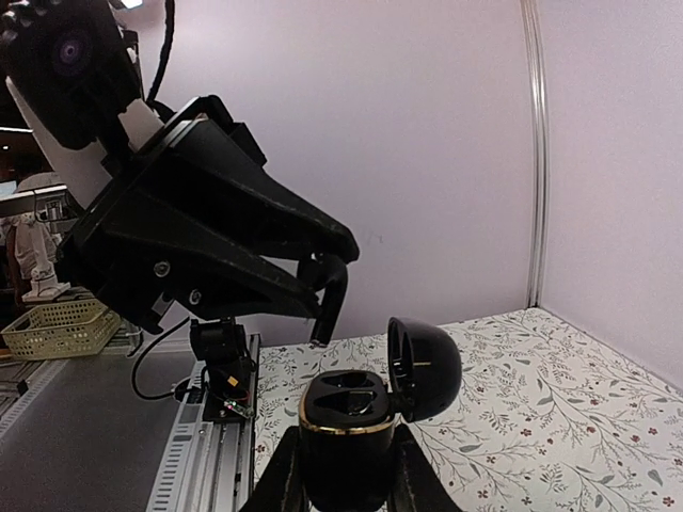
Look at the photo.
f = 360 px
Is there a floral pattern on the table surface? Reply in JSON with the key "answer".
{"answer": "yes"}
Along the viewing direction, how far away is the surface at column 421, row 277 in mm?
The distance between the lens and the surface at column 421, row 277 is 849 millimetres.
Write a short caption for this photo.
A black robotic gripper reaches near an open black case above a floral-patterned surface.
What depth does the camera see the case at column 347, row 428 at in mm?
Along the camera's viewing axis, the case at column 347, row 428 is 72 millimetres out.
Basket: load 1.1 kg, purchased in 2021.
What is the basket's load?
1.1 kg
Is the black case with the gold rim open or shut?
The black case is open.
